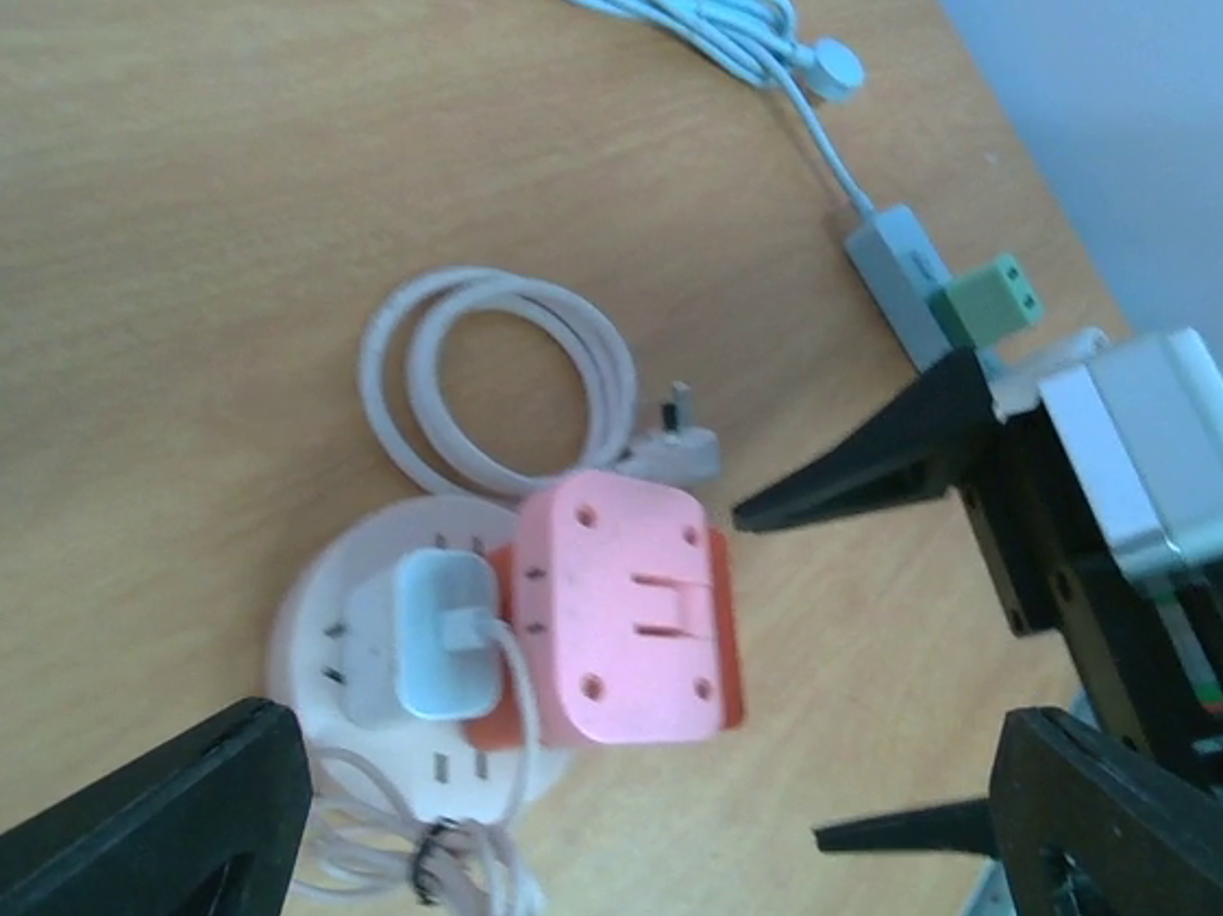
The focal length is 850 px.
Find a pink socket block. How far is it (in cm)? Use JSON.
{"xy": [614, 573], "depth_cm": 20.6}
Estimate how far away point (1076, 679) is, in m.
0.497
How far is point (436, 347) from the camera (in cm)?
31.5
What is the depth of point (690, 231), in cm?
42.7
